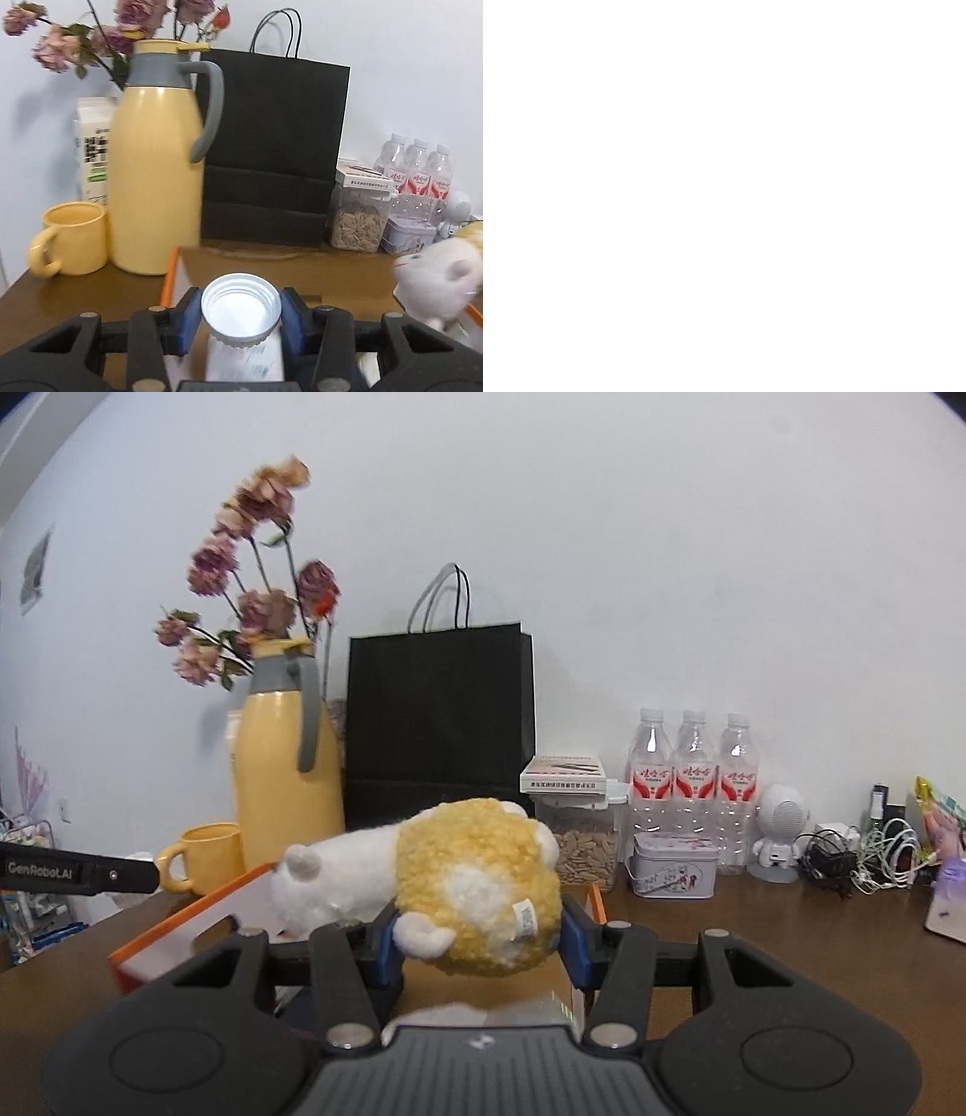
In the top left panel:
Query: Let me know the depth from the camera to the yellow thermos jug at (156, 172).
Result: About 15.0 inches.
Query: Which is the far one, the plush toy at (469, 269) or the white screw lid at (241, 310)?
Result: The plush toy.
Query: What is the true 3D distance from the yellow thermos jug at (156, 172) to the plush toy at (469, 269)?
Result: About 13.5 inches.
